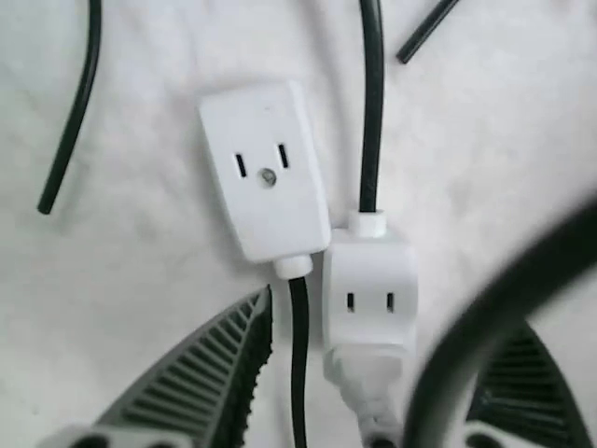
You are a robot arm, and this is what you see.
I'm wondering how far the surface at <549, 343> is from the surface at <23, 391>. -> Roughly 20.2 cm.
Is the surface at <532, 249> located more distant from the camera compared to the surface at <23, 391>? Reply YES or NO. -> NO
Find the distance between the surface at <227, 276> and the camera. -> Maybe 15.1 cm.
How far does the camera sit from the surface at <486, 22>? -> It's 12.5 cm away.
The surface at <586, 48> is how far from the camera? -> About 12.6 cm from the camera.
